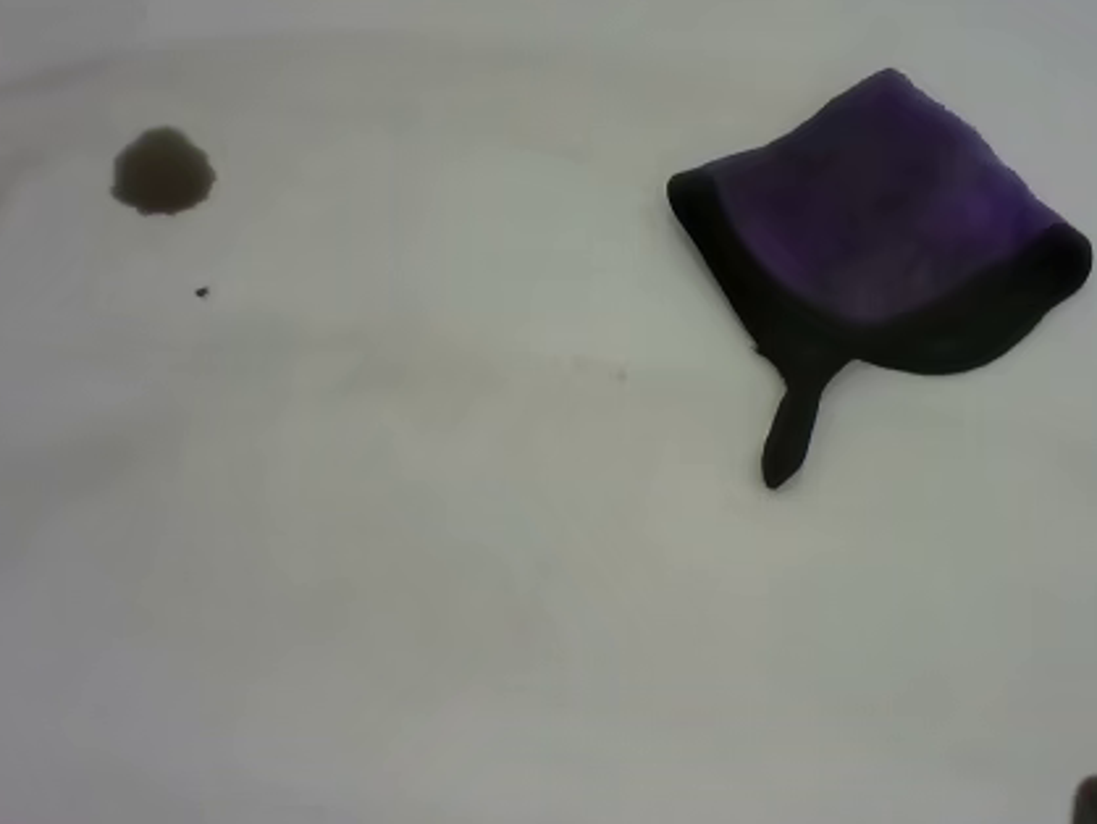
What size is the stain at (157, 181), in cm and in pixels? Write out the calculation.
Real size ≈ 3.3 cm
Edges: (132, 206), (194, 145)
Size in the image = √((194 - 132)² + (206 - 145)²) = 87 px
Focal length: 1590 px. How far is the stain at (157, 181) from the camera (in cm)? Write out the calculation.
Depth = focal length × real size / size in the image = 1590 × 3.3 / 87 = 60.3 cm
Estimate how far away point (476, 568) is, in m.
0.516
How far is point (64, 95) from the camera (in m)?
0.612
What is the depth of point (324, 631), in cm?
50.3
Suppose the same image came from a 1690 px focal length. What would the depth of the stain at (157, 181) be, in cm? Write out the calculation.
Depth = focal length × real size / size in the image = 1690 × 3.3 / 87 = 64.1 cm
